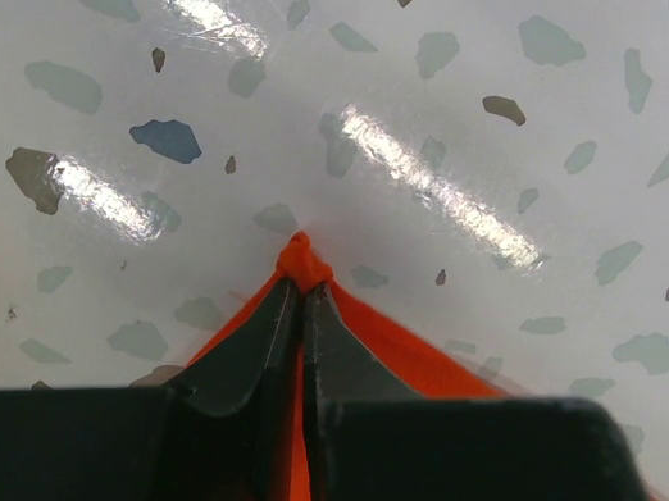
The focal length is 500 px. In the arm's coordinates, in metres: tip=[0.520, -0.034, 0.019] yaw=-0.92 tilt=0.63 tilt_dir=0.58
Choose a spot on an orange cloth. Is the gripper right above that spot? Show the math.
Orange cloth: at (419, 364)
Spot straight below the gripper: (302, 285)
Offset right in the picture: about 0.037 m
Offset up in the picture: about -0.027 m
Picture right, in the arm's axes = (cos(yaw), sin(yaw)) = (cos(-0.92), sin(-0.92)) = (0.606, -0.796)
Picture up, in the arm's axes = (-sin(yaw), cos(yaw)) = (0.796, 0.606)
Move = offset right * picture right + offset up * picture up = 0.037 * (0.606, -0.796) + (-0.027) * (0.796, 0.606) = (0.001, -0.046) m
Goal = tip + move = (0.520, -0.034) + (0.001, -0.046) = (0.521, -0.080) m
Distance to move = sqrt(0.001^2 + (-0.046)^2) = 0.046 m
Lined up (within 0.02 m)? 0.046 >= 0.02, so no
